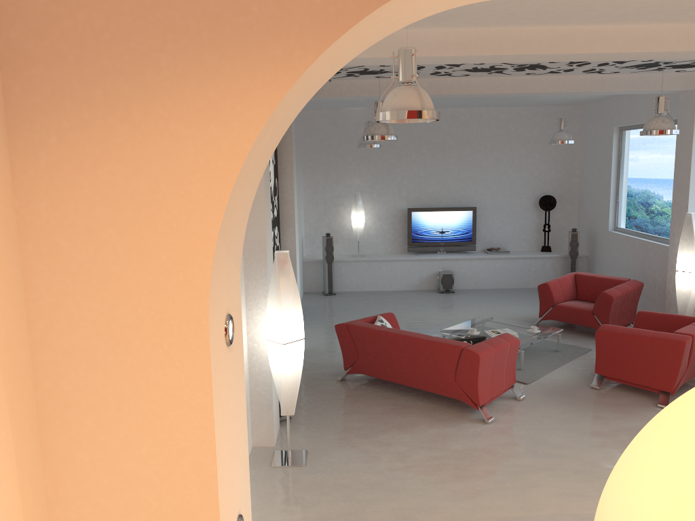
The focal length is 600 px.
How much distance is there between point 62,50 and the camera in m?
1.54

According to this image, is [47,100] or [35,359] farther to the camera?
[35,359]

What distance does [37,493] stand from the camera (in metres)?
1.70

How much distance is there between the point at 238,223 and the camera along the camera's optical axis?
6.30 ft

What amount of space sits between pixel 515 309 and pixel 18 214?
30.4ft

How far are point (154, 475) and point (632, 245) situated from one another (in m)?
9.62

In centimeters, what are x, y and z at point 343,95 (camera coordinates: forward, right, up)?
(758, -5, 207)

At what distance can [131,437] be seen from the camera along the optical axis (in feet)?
5.62

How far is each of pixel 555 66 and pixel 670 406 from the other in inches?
213

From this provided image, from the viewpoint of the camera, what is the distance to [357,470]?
16.1ft

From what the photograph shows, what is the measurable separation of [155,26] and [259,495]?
12.6 feet

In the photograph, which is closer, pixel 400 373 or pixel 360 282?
pixel 400 373

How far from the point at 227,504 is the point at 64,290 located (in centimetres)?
82

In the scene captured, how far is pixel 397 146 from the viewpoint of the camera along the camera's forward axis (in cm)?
1191

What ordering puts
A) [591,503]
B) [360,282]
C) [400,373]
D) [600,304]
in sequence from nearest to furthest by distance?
[591,503] < [400,373] < [600,304] < [360,282]

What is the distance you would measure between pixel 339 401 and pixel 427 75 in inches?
157

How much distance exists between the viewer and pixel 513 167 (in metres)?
12.0

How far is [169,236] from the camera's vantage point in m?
1.62

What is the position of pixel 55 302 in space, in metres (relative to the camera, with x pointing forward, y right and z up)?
(1.65, -0.80, -0.12)

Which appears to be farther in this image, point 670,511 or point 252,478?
point 252,478

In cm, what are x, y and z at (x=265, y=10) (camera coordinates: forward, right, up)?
(153, -21, 64)

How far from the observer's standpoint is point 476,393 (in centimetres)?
573

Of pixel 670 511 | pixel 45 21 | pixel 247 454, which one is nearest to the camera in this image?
pixel 45 21
